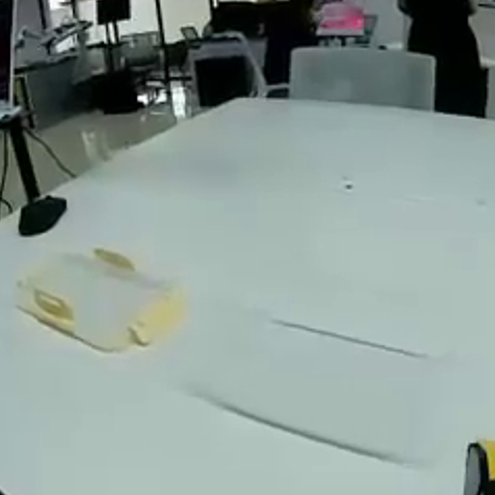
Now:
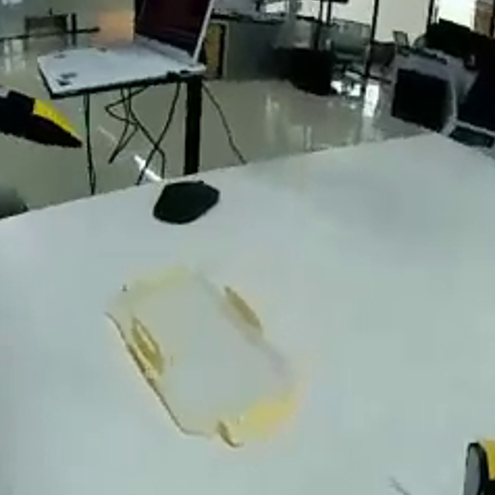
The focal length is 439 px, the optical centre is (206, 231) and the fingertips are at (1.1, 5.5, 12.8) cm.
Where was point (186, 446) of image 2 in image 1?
[107, 359]
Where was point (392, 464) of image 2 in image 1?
[272, 311]
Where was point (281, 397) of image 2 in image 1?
[164, 297]
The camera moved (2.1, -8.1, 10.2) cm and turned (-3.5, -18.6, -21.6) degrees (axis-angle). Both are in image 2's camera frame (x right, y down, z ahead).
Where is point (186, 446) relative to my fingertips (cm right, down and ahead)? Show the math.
Same point in image 1: (107, 359)
Lens distortion: too large to triangulate
Estimated depth ≈ 29.2 cm
Right of the camera ≈ -1.5 cm
Down from the camera ≈ 15.6 cm
From the fingertips = (right, down, depth) − fingertips = (-1.5, 15.6, 29.2) − (1.1, 5.5, 12.8) = (-2.6, 10.1, 16.4) cm
Would the fingertips close on that exact spot? no
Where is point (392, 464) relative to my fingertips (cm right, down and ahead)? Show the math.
Same point in image 1: (272, 311)
Lens distortion: too large to triangulate
Estimated depth ≈ 27.5 cm
Right of the camera ≈ 13.9 cm
Down from the camera ≈ 17.6 cm
From the fingertips = (right, down, depth) − fingertips = (13.9, 17.6, 27.5) − (1.1, 5.5, 12.8) = (12.8, 12.1, 14.7) cm
Would the fingertips close on that exact spot? no
